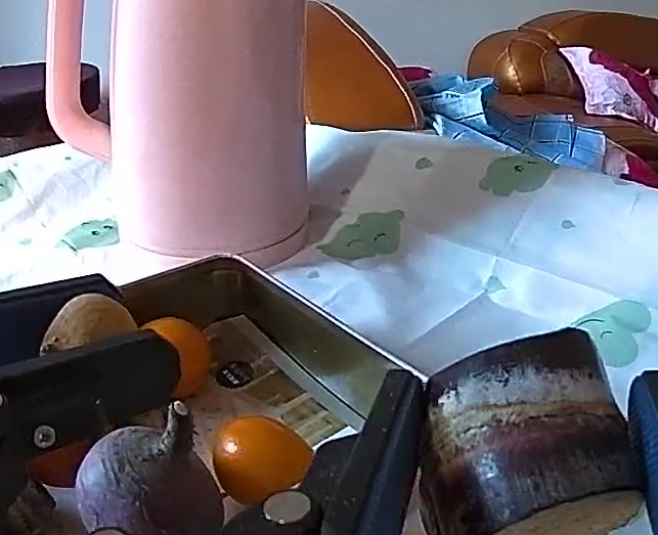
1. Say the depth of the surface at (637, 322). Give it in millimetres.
About 326 mm.
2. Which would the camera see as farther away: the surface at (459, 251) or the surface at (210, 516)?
The surface at (459, 251).
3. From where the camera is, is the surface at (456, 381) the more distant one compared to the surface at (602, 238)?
No.
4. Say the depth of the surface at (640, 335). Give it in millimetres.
About 319 mm.
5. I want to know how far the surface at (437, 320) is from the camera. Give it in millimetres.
About 344 mm.
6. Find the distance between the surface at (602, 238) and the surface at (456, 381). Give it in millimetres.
About 295 mm.
